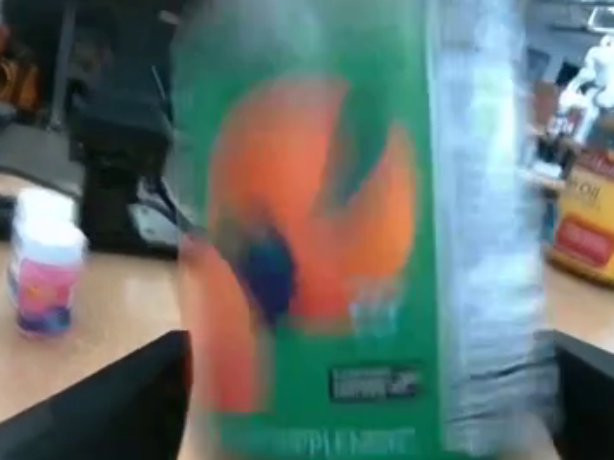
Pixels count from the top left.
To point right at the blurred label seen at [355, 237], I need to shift 0.3 cm left and 3.0 cm up.
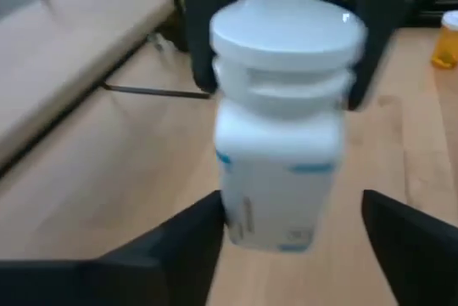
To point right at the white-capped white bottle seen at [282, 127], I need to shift 0.7 cm left and 3.8 cm up.
